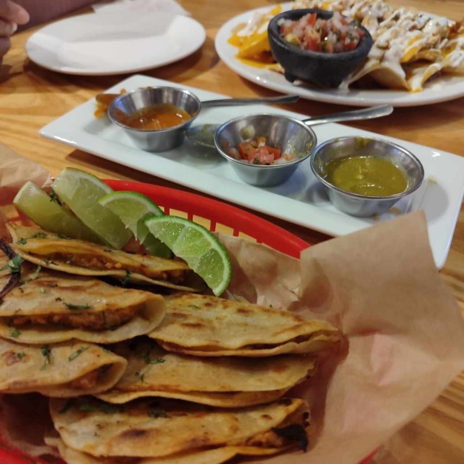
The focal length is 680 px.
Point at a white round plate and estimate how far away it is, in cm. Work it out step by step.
Pixel: (114, 42)
Opposite edges: (27, 49), (205, 36)
Apparent size = √((205 - 27)² + (49 - 36)²) = 178 px
Actual size ≈ 15.9 cm
Distance = focal length · actual size / apparent size = 680 · 15.9 / 178 = 60.7 cm
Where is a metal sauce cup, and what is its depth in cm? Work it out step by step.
Pixel: (365, 150)
Opposite edges: (311, 167), (423, 178)
Apparent size = √((423 - 311)² + (178 - 167)²) = 113 px
Actual size ≈ 7.1 cm
Distance = focal length · actual size / apparent size = 680 · 7.1 / 113 = 42.7 cm
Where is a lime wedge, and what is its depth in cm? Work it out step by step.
Pixel: (51, 214)
Opposite edges: (17, 192), (101, 243)
Apparent size = √((101 - 17)² + (243 - 192)²) = 98 px
Actual size ≈ 5.0 cm
Distance = focal length · actual size / apparent size = 680 · 5.0 / 98 = 34.7 cm
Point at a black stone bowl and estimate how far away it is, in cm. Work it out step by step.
Pixel: (314, 60)
Opposite edges: (269, 41), (359, 66)
Apparent size = √((359 - 269)² + (66 - 41)²) = 93 px
Actual size ≈ 7.0 cm
Distance = focal length · actual size / apparent size = 680 · 7.0 / 93 = 51.2 cm
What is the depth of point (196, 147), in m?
0.460
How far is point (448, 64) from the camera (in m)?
0.529
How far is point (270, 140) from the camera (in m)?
0.465
